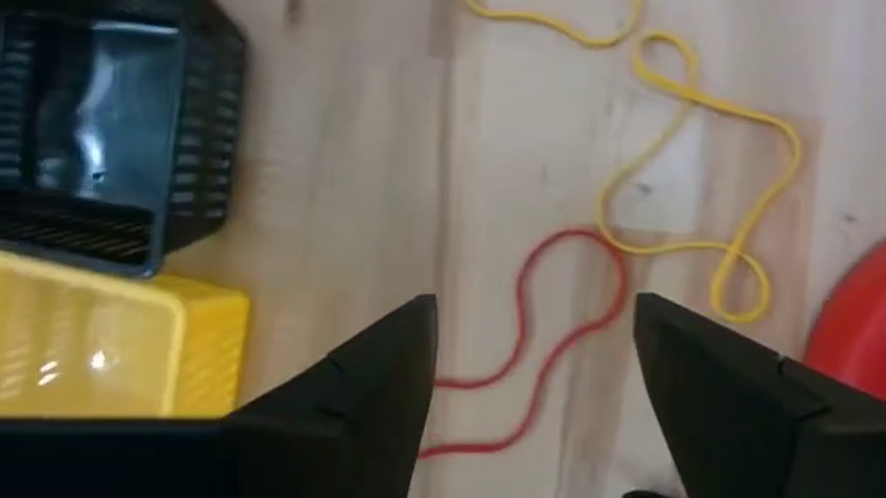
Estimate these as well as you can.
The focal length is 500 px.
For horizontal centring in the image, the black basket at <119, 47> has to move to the right.
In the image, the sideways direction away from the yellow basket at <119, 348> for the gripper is right.
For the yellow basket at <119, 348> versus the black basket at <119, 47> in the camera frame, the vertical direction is down.
